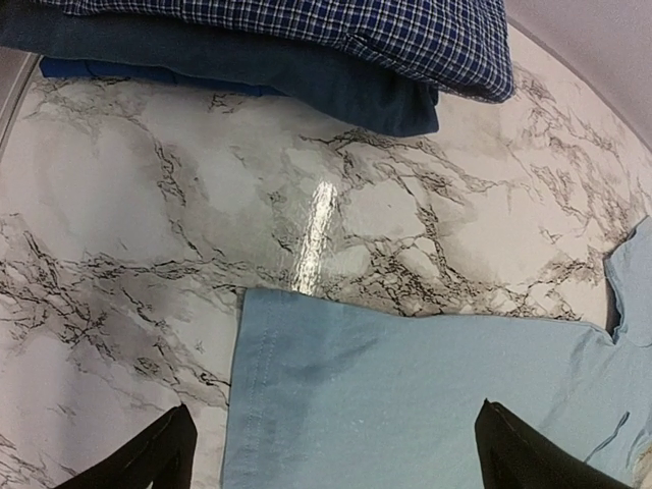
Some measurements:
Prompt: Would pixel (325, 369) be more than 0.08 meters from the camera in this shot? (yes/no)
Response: Yes

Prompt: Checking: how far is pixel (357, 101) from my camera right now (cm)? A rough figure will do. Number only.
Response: 16

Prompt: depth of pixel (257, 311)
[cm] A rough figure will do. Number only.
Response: 19

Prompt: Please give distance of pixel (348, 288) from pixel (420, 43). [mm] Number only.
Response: 146

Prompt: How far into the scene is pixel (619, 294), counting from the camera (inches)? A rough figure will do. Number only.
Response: 12

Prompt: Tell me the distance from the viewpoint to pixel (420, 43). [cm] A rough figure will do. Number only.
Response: 13

